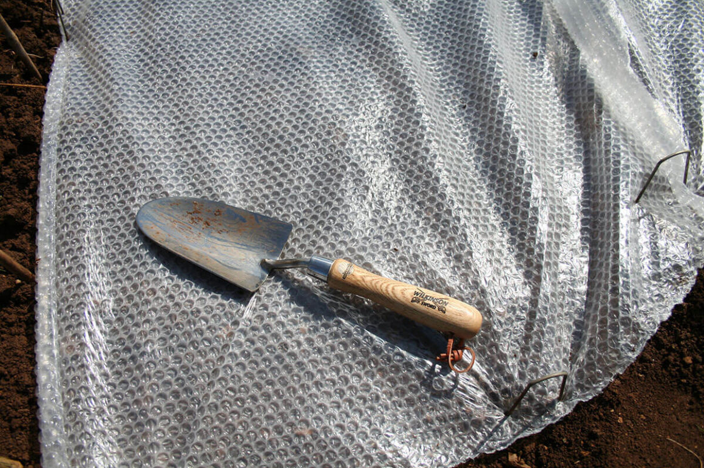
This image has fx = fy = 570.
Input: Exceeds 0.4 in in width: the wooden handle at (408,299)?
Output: Yes.
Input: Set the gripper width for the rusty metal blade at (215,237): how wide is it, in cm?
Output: 6.6 cm.
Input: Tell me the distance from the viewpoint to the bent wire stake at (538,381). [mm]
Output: 466 mm.
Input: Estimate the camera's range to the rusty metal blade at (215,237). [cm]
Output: 55.9 cm.
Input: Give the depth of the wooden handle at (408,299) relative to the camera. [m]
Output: 0.496 m.
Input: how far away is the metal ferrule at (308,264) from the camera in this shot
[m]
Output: 0.519 m.
